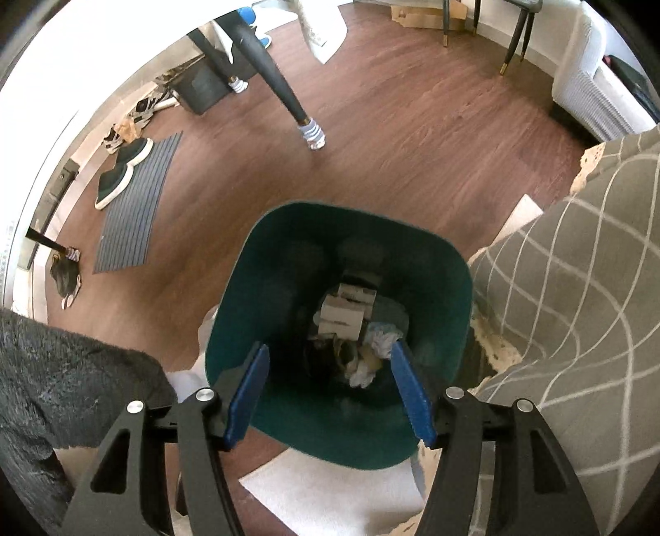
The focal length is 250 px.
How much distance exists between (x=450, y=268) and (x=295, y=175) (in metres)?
0.500

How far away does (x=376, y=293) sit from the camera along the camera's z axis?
1.548ft

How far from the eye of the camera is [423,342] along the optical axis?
1.109 feet

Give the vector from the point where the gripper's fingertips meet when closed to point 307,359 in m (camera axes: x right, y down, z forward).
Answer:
(-0.040, 0.113, 0.316)

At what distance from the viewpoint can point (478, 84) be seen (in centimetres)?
59.9

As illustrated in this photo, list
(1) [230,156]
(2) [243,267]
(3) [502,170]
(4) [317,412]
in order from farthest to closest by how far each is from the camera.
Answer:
(1) [230,156]
(3) [502,170]
(4) [317,412]
(2) [243,267]

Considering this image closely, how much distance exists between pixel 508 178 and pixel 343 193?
0.443 metres

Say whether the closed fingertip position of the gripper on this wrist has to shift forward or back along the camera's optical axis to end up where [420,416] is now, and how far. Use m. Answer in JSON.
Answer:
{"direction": "back", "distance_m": 0.058}

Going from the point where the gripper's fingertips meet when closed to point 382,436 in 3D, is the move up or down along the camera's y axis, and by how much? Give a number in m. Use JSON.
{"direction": "down", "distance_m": 0.138}

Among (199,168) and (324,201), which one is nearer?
(324,201)

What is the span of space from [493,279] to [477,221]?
385 mm

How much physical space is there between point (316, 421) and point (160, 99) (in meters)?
1.625

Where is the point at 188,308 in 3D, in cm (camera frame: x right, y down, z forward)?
(-35.8, 7.7, 57.1)

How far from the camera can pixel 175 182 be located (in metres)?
0.695

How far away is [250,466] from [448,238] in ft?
2.217

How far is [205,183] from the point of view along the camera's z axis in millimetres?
661

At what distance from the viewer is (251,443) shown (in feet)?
1.486

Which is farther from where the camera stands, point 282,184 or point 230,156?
point 230,156

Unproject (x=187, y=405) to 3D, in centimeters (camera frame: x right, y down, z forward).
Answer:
(-4.6, 4.2, 6.5)

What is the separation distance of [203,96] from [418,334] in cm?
108.2

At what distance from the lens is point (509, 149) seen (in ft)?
1.704

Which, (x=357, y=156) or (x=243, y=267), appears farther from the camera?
(x=357, y=156)

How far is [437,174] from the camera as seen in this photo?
1.764 ft

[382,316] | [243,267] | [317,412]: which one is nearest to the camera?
[243,267]

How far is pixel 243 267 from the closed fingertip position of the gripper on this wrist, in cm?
15.4

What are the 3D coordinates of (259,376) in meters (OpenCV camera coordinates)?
(-0.029, 0.041, 0.096)

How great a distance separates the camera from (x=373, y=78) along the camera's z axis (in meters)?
0.666
